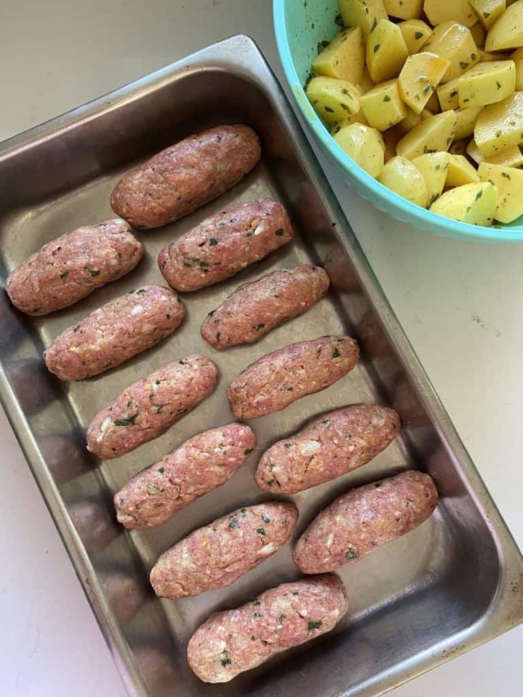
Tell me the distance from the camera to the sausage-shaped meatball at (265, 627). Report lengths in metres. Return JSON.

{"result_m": 0.667}

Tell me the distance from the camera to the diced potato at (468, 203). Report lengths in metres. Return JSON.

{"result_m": 0.622}

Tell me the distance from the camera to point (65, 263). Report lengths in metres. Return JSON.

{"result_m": 0.700}

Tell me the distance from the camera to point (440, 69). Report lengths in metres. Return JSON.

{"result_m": 0.629}

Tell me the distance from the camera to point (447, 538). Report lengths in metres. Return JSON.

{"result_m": 0.714}

